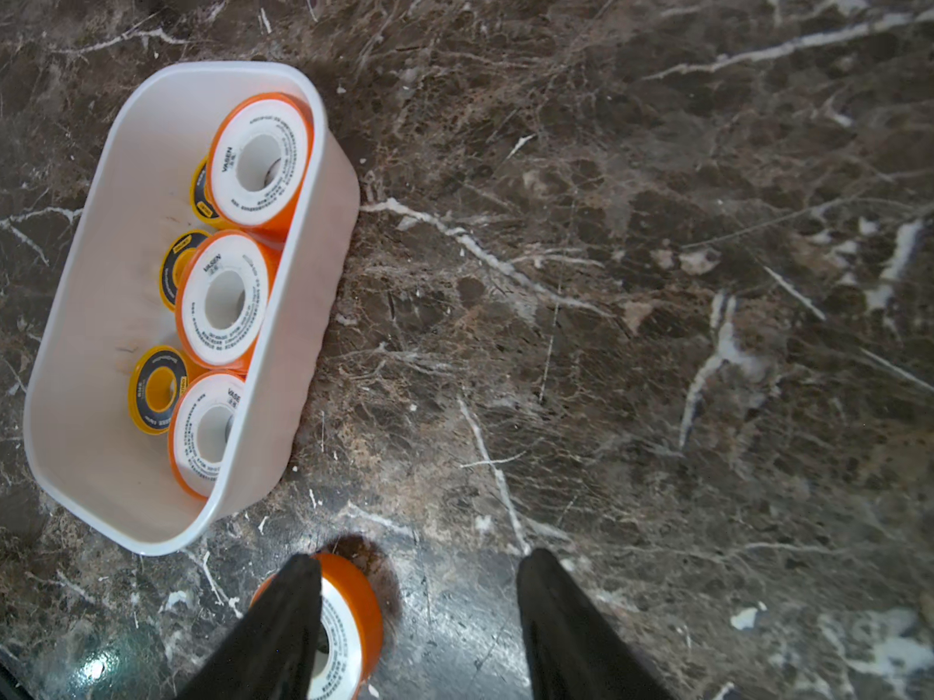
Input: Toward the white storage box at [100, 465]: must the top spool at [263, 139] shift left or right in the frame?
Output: Left
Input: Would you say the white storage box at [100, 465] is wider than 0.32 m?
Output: No
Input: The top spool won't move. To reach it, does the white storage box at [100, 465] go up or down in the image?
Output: Up
